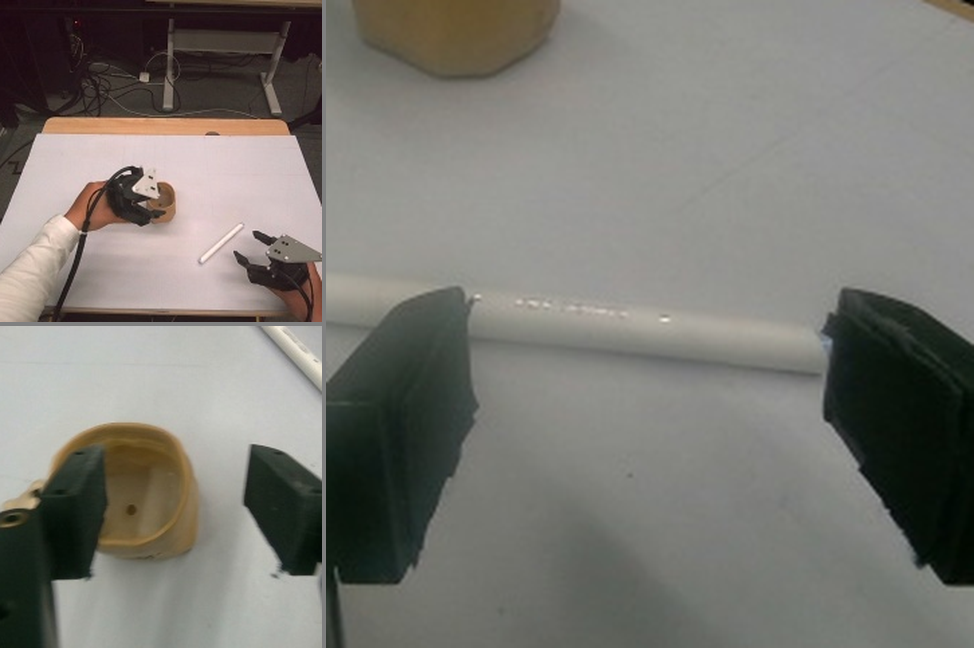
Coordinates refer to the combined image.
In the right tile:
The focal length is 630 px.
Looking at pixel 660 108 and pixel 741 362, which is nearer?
pixel 741 362

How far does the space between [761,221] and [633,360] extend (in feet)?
0.26

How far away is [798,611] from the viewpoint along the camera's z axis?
0.14 metres

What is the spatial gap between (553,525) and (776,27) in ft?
0.94

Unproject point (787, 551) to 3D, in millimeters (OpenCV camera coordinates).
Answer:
(30, 51, 144)

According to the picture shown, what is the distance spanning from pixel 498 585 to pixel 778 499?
0.221ft

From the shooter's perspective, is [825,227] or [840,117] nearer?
[825,227]

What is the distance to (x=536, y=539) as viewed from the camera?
132 mm

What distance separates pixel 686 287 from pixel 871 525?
0.265 feet

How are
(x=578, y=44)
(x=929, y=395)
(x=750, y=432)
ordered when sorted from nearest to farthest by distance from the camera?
(x=929, y=395) < (x=750, y=432) < (x=578, y=44)

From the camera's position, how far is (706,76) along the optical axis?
0.28m

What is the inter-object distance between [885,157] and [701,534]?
0.19 metres

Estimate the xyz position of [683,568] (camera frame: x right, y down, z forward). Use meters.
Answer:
(0.007, 0.052, 0.136)

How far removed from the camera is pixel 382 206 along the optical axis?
0.19 m

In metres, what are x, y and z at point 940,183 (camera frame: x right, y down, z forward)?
(0.115, -0.056, 0.257)

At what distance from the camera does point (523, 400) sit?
153 millimetres

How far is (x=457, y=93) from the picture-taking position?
0.762ft

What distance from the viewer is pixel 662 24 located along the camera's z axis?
11.98 inches

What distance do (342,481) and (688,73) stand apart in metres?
0.25

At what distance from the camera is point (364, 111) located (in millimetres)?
214

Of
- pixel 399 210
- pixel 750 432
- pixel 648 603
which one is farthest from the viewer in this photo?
pixel 399 210

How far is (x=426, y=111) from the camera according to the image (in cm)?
22.1
